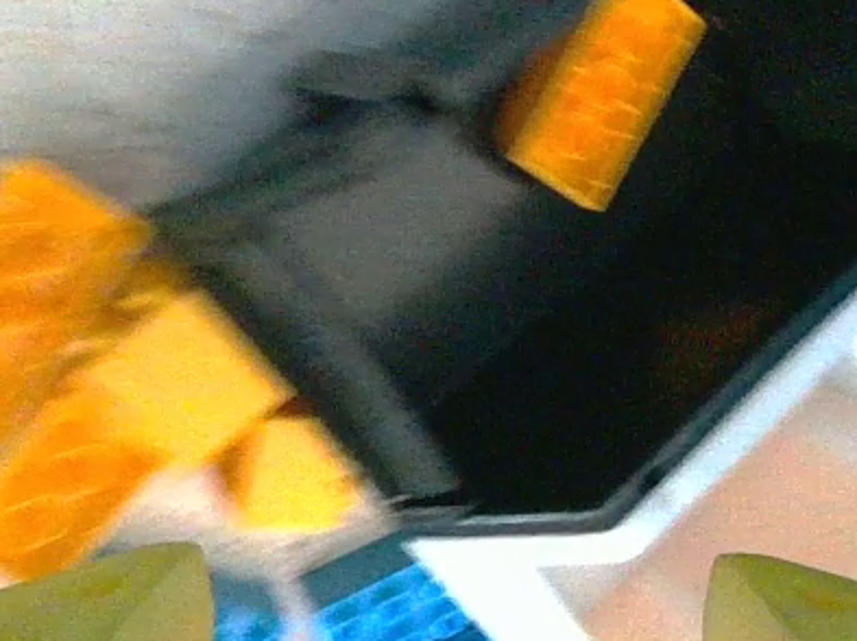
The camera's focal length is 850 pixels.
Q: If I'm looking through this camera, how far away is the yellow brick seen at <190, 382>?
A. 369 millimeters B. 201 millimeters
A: B
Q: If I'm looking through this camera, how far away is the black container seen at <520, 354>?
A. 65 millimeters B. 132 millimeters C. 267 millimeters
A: C
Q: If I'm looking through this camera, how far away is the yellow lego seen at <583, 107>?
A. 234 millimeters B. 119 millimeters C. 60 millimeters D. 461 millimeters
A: A
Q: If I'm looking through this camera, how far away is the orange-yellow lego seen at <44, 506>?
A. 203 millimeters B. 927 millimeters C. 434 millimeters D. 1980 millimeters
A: A
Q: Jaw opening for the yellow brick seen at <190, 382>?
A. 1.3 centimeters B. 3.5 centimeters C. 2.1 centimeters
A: B
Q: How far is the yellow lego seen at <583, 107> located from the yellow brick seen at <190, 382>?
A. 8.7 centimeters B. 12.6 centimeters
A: B
